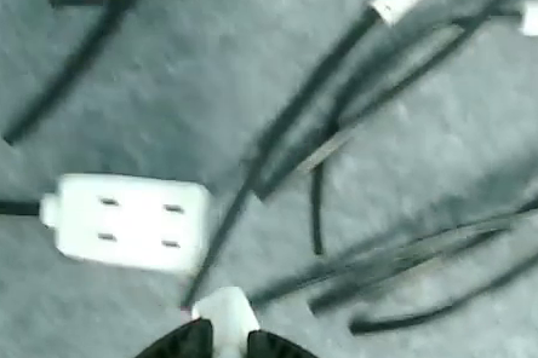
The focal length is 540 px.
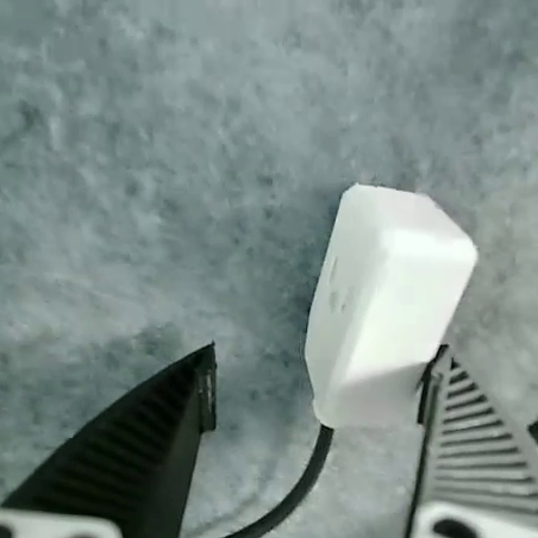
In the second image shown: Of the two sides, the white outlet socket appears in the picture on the right.
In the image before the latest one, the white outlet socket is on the left.
